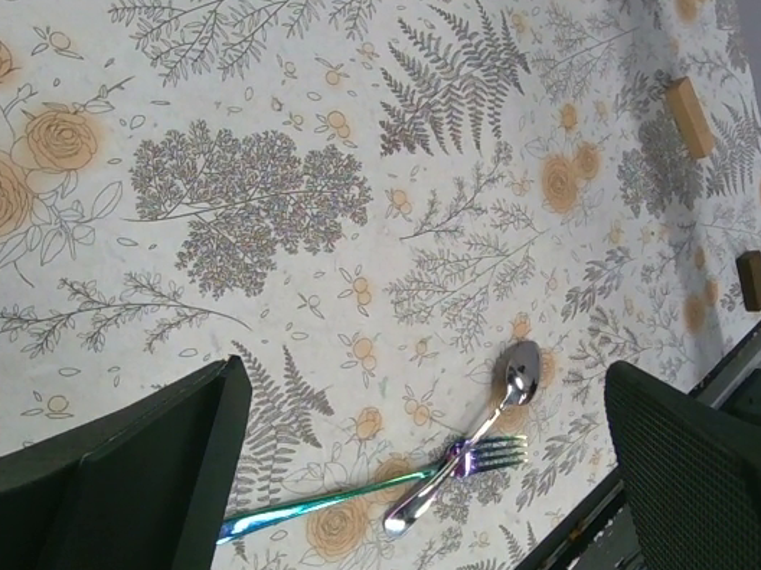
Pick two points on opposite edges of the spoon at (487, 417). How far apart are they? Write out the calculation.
Actual size ~ 16.0 cm
Edges: (400, 534), (538, 350)
Size in the image = sqrt((538 - 400)**2 + (534 - 350)**2) = 230 px
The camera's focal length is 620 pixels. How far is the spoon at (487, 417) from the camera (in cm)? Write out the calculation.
Distance = focal length * actual size / size in the image = 620 * 16.0 / 230 = 43.1 cm
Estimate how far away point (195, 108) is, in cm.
30.6
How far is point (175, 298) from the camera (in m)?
0.297
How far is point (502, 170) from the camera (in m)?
0.439
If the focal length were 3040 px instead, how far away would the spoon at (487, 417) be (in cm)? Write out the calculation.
Distance = focal length * actual size / size in the image = 3040 * 16.0 / 230 = 211.5 cm
